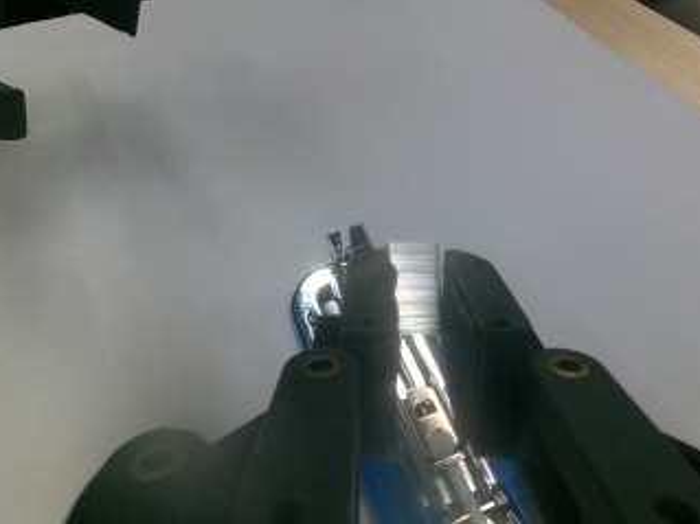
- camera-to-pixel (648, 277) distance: 205 millimetres
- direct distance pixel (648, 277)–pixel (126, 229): 251 millimetres
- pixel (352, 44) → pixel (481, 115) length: 117 millimetres
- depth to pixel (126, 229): 247 millimetres
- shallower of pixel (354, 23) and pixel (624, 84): Pixel (624, 84)
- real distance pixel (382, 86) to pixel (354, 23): 85 millimetres
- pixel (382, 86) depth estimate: 305 millimetres
